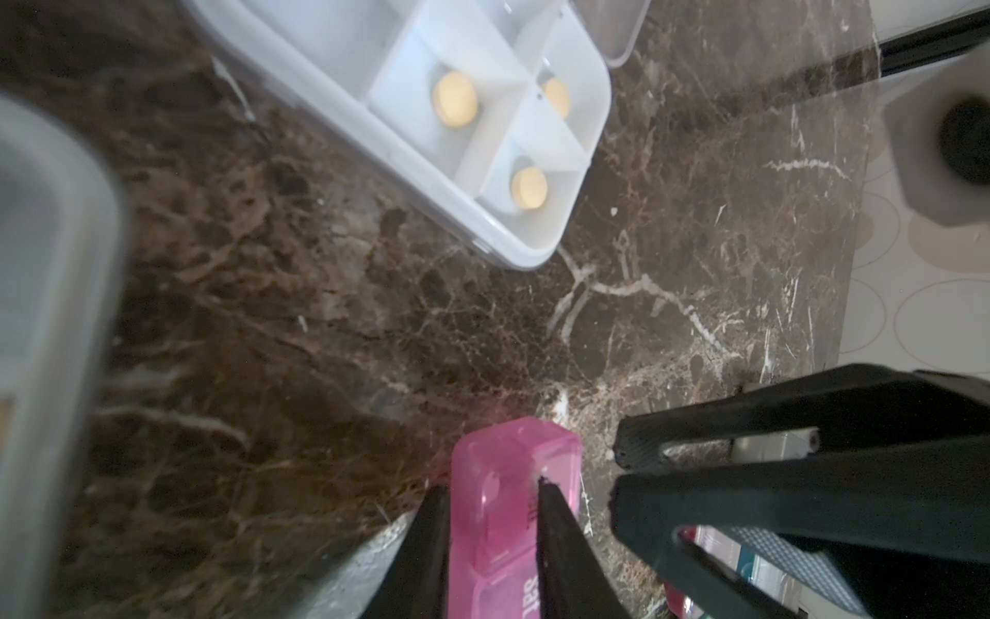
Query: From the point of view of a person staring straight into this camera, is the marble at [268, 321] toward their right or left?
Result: Right
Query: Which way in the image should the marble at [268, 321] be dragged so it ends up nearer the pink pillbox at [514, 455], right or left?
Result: Right
